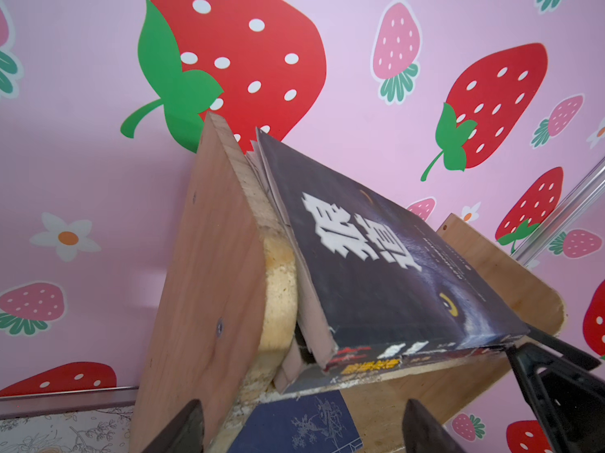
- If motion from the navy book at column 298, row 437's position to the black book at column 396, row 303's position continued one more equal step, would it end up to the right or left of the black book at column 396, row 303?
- right
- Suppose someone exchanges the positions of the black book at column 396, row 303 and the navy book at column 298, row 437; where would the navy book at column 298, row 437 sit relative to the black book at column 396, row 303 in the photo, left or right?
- right
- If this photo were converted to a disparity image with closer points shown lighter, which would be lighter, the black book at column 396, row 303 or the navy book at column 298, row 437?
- the black book
